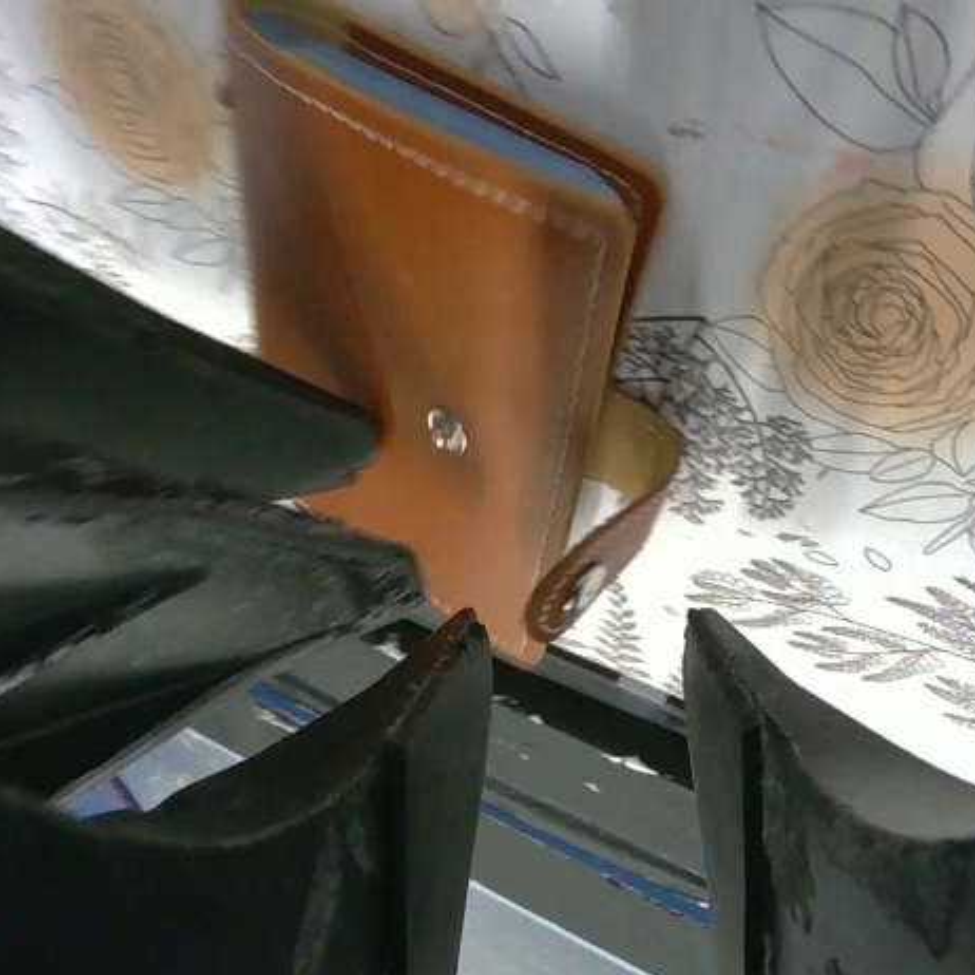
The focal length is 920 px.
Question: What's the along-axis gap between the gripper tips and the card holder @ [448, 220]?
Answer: about 1.3 in

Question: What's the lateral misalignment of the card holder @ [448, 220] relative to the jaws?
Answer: 0.8 in to the left

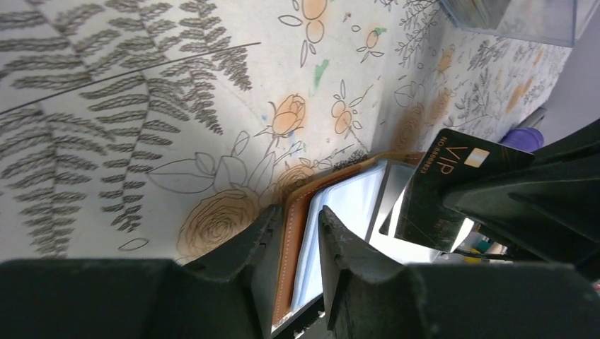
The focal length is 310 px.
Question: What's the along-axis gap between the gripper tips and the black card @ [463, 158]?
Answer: about 1.3 in

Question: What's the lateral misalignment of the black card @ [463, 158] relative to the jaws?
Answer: 3.6 in to the right

